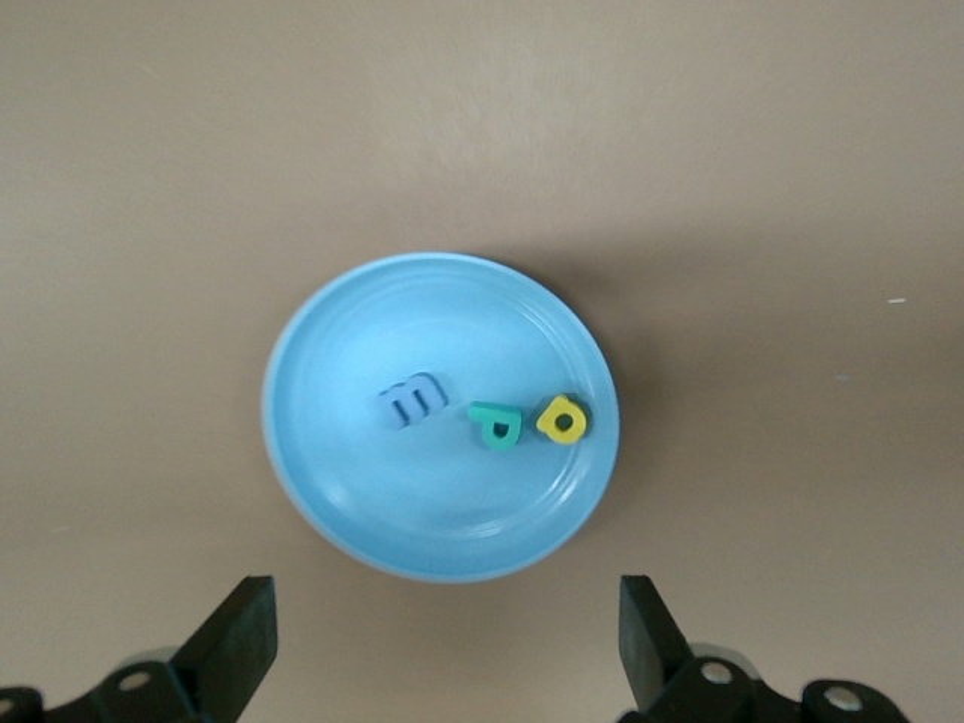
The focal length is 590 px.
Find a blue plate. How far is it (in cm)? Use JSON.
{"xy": [330, 452], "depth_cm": 34.8}
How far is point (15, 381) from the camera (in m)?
0.361
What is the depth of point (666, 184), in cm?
30.2
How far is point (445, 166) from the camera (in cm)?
30.7
